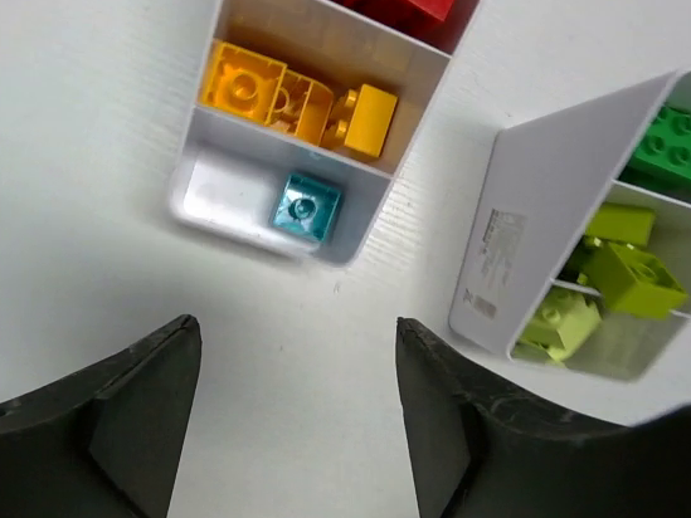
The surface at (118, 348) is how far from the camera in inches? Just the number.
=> 11.3
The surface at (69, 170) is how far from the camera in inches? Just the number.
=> 10.7
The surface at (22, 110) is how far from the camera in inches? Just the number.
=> 10.3
